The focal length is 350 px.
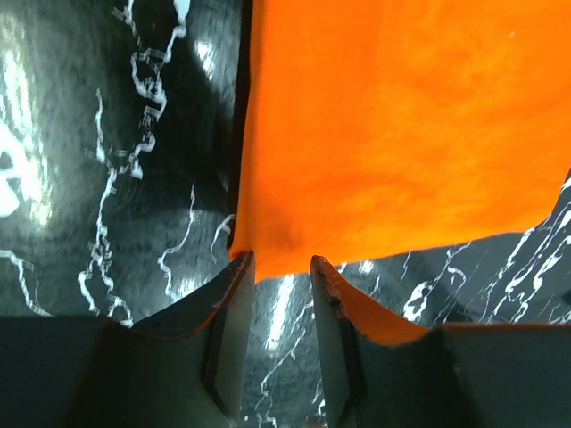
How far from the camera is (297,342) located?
24.2 centimetres

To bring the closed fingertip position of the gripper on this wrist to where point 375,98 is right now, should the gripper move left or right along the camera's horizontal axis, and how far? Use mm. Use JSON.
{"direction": "right", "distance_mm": 39}

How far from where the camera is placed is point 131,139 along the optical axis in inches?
5.05

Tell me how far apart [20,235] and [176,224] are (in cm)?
5.8

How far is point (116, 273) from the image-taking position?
15.6cm

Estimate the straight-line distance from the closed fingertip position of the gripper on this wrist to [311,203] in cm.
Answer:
2.9

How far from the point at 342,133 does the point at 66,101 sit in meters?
0.10

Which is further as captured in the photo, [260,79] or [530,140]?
[530,140]

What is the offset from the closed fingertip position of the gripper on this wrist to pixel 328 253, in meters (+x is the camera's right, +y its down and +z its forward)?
(0.022, -0.001, 0.022)

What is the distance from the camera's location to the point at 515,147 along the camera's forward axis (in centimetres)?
19.3

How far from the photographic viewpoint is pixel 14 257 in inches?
5.29

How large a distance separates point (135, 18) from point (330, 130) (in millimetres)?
79

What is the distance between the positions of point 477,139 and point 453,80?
0.04m

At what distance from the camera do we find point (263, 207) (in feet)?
0.47

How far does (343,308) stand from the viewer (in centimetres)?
8.7

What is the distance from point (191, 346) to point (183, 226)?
0.12 metres

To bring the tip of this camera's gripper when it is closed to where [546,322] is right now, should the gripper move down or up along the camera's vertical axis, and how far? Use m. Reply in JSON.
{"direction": "down", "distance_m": 0.114}

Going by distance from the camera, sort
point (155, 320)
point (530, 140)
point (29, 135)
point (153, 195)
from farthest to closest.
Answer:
1. point (530, 140)
2. point (153, 195)
3. point (29, 135)
4. point (155, 320)

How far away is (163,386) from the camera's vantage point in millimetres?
47

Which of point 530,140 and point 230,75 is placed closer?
point 230,75

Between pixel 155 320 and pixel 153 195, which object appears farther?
pixel 153 195

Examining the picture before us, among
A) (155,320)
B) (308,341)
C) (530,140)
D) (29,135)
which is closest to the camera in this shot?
(155,320)

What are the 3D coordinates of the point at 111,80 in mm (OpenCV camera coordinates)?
(-59, -46, 116)

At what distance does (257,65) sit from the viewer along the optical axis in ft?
0.40

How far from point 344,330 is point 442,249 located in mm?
204

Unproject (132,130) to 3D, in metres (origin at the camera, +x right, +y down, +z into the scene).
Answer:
(-0.056, -0.032, 0.127)

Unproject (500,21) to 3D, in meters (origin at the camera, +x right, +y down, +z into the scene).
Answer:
(0.093, -0.085, 0.149)
